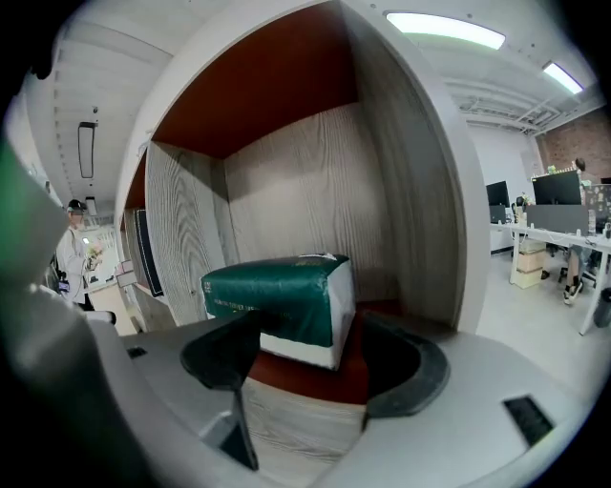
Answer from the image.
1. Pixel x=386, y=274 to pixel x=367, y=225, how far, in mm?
The direct distance between pixel x=386, y=274 and pixel x=367, y=225 works out to 66 mm.
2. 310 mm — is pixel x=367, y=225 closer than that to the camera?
yes
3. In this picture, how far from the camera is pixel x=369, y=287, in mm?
The distance between the lens and pixel x=369, y=287 is 172 mm.
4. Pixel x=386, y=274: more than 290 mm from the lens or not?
no
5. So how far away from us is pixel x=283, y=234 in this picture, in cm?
Along the camera's viewing axis, pixel x=283, y=234 is 20.4 cm out.
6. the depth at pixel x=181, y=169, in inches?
From the viewpoint of this photo, pixel x=181, y=169 is 6.0 in away.
